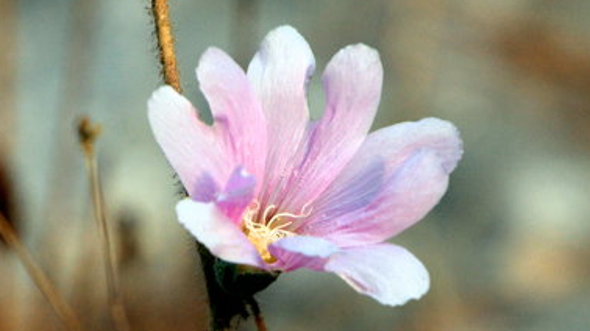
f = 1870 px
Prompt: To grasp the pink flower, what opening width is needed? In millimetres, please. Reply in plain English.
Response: About 51 mm.

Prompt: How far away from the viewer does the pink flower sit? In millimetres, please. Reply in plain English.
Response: The pink flower sits about 345 mm away.

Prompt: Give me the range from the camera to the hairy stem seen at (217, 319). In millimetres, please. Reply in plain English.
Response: The camera is 316 mm from the hairy stem seen at (217, 319).

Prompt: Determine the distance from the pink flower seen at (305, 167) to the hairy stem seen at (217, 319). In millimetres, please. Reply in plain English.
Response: I'd say 42 mm.

